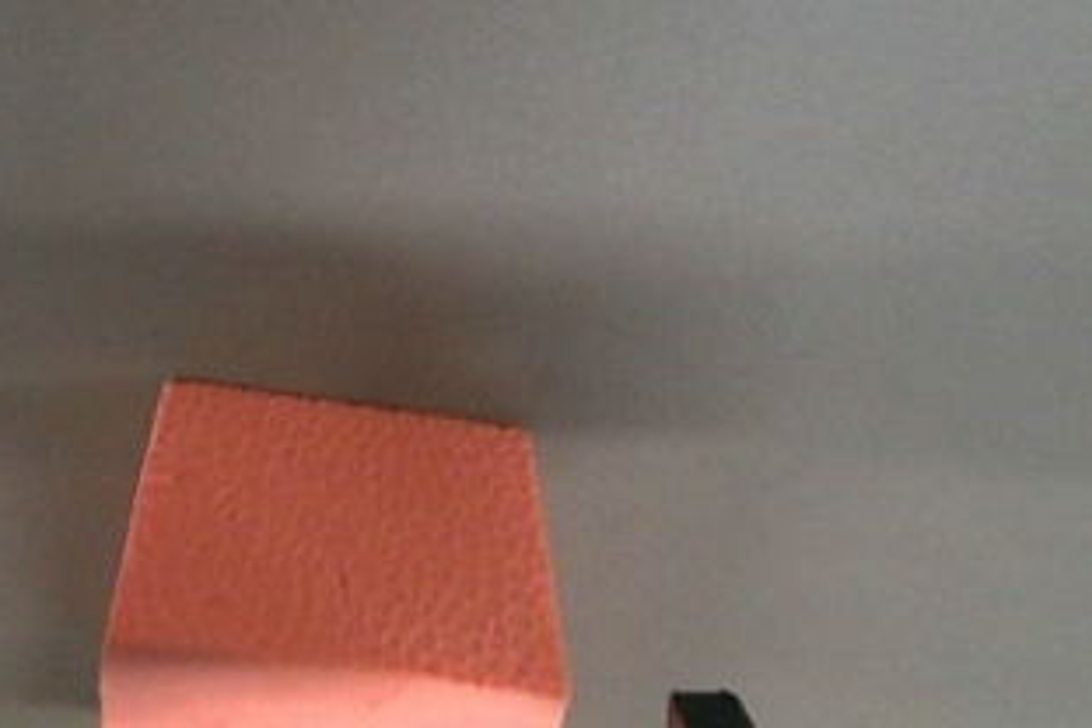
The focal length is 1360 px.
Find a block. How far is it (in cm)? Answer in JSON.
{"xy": [334, 687], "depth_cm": 16.6}
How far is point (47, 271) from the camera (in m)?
0.216
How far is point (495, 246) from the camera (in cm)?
21.4
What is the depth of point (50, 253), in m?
0.215
